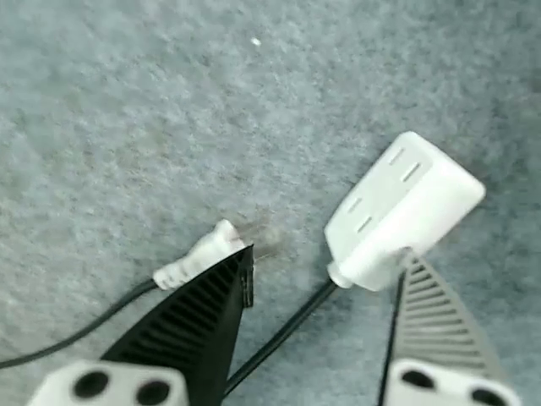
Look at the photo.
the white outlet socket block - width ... 3.3 cm
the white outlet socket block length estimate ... 5.1 cm
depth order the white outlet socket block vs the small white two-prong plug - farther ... The small white two-prong plug
